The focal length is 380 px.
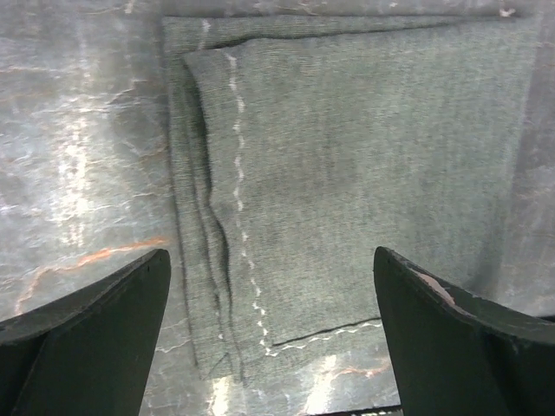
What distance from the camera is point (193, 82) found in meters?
0.21

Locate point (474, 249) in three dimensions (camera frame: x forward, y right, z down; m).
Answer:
(0.326, 0.172, 0.036)

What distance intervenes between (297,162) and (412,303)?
0.505 ft

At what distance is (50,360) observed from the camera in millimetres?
69

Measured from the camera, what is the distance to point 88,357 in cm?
8.3

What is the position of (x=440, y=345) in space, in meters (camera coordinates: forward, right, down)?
(0.089, 0.039, 0.033)

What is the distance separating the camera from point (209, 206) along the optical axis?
0.784 ft

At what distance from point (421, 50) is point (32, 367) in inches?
10.42

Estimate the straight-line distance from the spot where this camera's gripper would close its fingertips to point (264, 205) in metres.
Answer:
0.10

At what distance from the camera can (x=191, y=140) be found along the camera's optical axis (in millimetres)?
221

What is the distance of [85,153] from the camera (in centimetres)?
20.7

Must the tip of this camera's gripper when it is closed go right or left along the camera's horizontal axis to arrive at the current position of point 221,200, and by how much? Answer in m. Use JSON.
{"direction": "left", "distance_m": 0.033}

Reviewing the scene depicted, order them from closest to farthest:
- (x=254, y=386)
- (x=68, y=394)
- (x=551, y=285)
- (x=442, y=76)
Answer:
(x=68, y=394), (x=442, y=76), (x=254, y=386), (x=551, y=285)

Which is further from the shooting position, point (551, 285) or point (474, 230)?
point (551, 285)

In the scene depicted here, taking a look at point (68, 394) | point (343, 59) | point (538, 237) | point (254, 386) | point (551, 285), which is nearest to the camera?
point (68, 394)

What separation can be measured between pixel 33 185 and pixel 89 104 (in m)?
0.06

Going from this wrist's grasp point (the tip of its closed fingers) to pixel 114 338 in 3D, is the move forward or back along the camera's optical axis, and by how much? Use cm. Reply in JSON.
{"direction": "back", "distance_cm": 5.3}

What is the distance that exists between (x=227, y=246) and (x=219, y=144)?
0.228 ft

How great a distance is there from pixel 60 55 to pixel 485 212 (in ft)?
1.06

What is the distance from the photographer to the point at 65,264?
22.4 centimetres

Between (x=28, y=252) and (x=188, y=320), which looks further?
(x=188, y=320)

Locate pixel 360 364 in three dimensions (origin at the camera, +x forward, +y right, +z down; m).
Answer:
(0.333, 0.074, 0.140)

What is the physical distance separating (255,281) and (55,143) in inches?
6.00

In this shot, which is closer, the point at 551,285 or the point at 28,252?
the point at 28,252

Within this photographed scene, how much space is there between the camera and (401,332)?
0.382 feet

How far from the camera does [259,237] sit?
0.846 feet

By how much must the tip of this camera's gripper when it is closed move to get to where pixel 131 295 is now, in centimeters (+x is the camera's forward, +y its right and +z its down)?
(-4.2, -3.9, 0.6)
